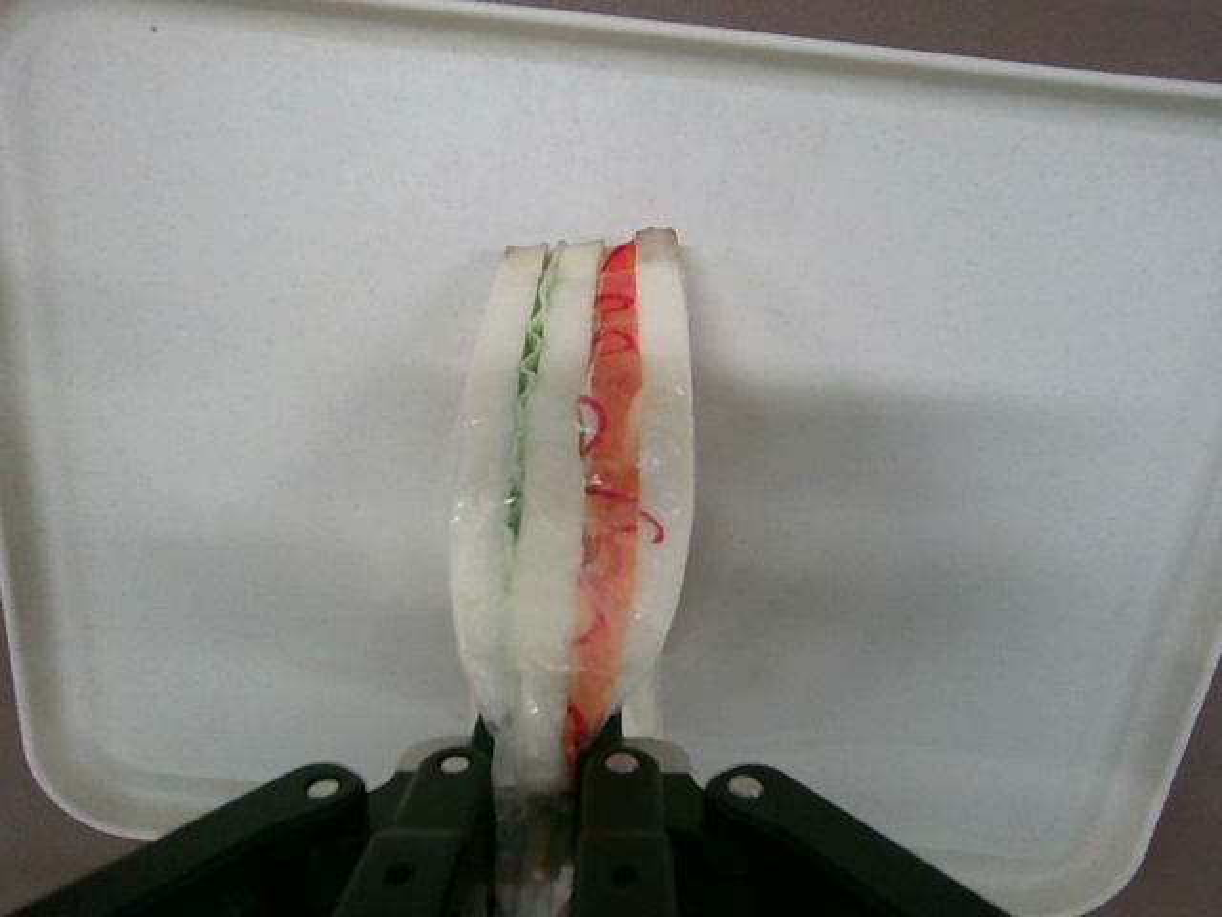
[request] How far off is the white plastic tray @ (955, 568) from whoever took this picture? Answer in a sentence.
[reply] Relative to the camera, the white plastic tray @ (955, 568) sits at a depth of 0.23 m.
